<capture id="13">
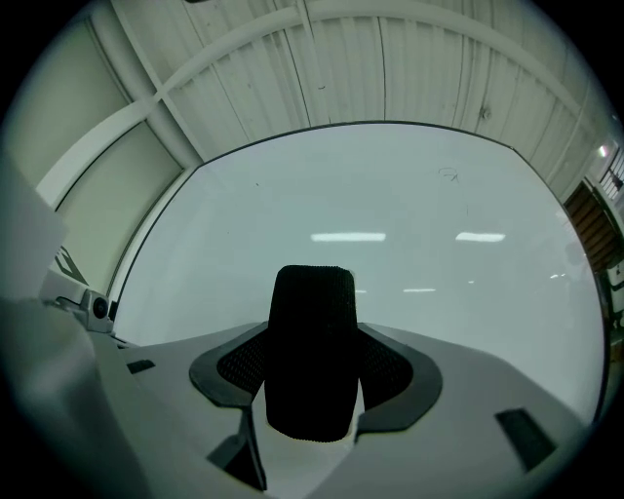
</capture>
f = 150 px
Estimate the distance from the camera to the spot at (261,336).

Maybe 8.1 centimetres.

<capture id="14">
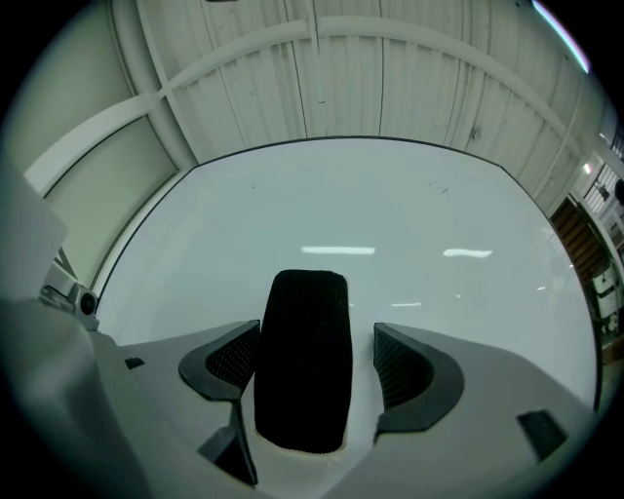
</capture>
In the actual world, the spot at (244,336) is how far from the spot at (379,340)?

9.6 centimetres or so.

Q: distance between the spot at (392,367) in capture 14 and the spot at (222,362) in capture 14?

Around 10.2 centimetres, point to point.

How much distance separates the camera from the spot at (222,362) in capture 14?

Somewhere near 5.6 centimetres.

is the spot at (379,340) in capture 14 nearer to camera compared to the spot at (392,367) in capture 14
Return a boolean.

false

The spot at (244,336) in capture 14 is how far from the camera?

It's 8.1 centimetres away.

